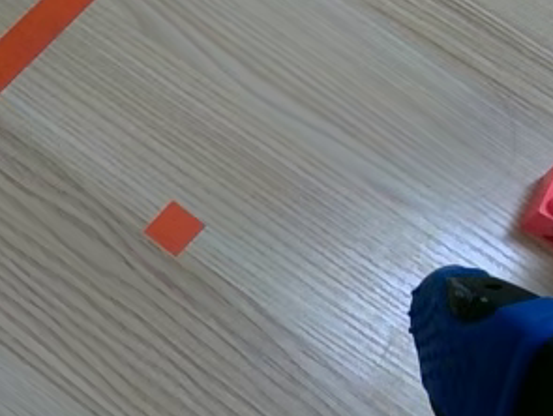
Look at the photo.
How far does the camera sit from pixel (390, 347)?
32.2cm
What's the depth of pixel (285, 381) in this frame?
31.2cm
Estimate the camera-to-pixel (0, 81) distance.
34.9cm
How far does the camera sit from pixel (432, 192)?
35.5cm
